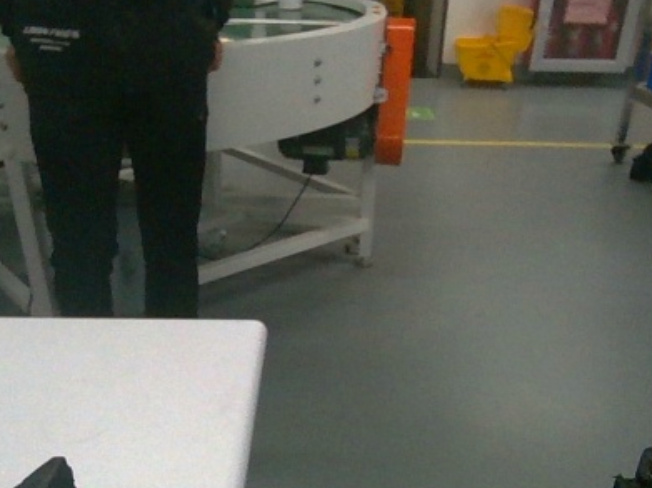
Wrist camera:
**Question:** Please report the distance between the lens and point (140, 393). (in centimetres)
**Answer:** 52.6 cm

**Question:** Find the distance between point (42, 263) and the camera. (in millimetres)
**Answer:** 1636 mm

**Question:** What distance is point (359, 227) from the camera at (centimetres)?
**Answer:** 239.1 cm

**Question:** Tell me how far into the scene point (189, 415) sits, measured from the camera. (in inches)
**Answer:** 19.8 in

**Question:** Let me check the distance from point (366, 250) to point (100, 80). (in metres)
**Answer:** 1.350 m

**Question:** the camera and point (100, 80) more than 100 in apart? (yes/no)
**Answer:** no

